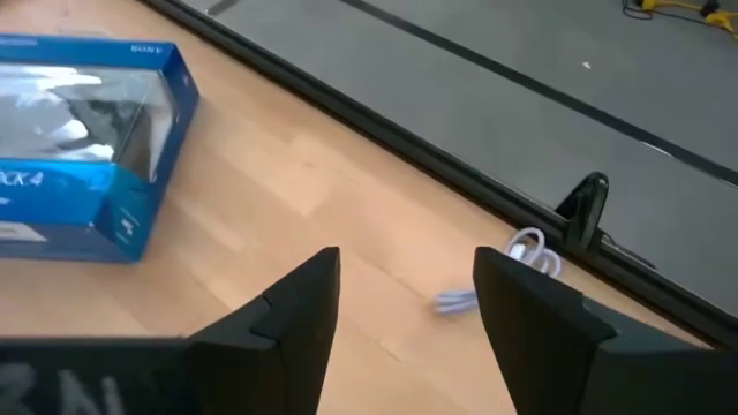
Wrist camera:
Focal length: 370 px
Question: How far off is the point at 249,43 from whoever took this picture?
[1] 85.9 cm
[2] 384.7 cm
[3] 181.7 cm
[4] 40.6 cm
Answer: [4] 40.6 cm

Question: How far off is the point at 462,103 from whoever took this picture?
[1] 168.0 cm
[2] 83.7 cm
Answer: [1] 168.0 cm

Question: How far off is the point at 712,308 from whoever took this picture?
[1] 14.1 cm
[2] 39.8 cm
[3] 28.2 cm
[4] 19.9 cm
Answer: [3] 28.2 cm

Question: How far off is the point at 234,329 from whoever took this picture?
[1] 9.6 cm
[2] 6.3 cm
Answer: [2] 6.3 cm

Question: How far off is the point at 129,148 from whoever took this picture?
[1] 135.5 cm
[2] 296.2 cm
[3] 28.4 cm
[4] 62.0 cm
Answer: [3] 28.4 cm

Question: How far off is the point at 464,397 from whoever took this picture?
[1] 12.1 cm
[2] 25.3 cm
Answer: [2] 25.3 cm

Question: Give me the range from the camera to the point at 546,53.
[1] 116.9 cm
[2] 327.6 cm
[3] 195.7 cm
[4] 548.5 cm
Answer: [3] 195.7 cm

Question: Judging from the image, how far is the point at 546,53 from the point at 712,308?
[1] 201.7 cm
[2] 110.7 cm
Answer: [1] 201.7 cm

